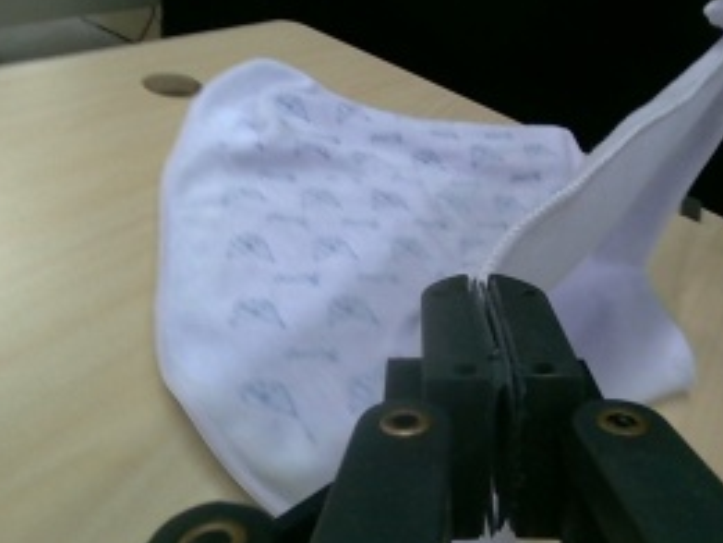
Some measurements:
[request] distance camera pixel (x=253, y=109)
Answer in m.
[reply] Approximately 0.500 meters.
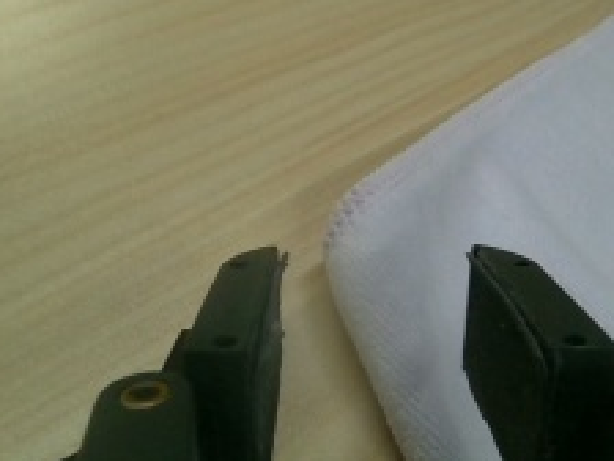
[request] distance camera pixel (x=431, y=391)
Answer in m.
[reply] Approximately 0.107 meters.
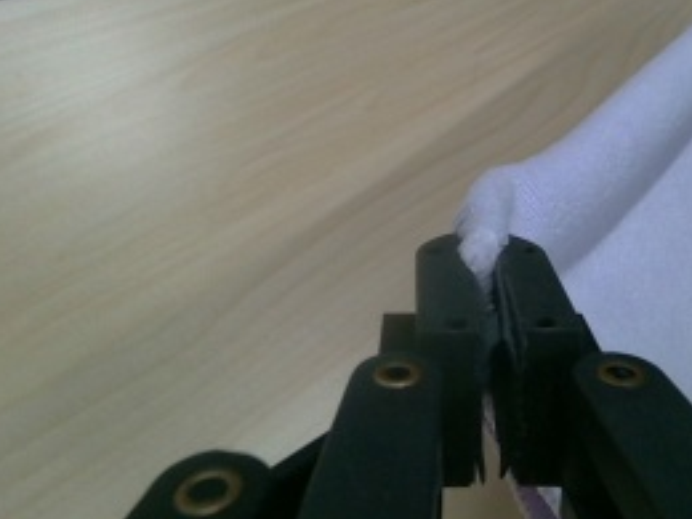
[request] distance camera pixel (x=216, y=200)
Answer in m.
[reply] Approximately 0.265 meters.
